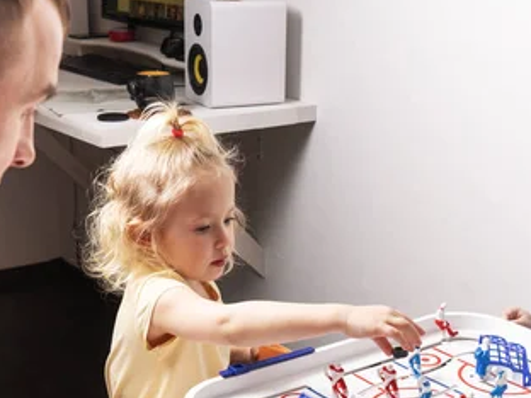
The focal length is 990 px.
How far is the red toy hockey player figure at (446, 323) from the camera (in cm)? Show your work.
Edge pixels: (440, 304), (454, 337)
Physical span ≈ 4.9 cm
Span in the image = √((454 − 440)² + (337 − 304)²) = 36 px
Depth = focal length × physical span ÷ span in the image = 990 × 4.9 ÷ 36 = 134.8 cm
